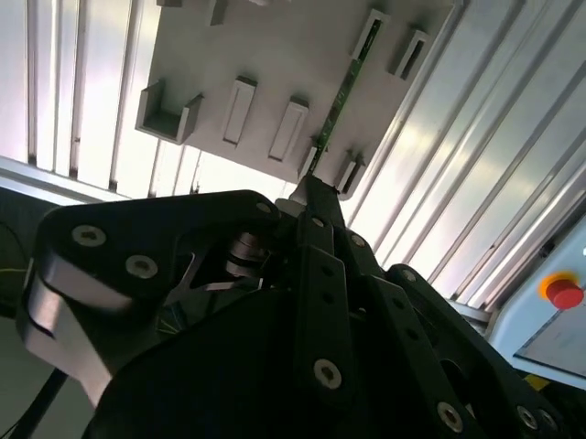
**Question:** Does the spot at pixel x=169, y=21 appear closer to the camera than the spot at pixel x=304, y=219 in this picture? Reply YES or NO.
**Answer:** NO

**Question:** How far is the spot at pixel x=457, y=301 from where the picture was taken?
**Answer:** Its depth is about 0.425 meters.

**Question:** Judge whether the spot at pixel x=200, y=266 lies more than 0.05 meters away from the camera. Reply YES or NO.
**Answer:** YES

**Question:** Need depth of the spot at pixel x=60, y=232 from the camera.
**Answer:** About 0.073 meters.

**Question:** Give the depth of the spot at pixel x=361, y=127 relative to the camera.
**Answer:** I'd say 0.318 meters.

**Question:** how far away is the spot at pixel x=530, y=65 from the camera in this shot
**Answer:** Somewhere near 0.294 meters.

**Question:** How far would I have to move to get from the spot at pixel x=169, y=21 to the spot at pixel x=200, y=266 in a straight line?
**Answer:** Somewhere around 0.249 meters.

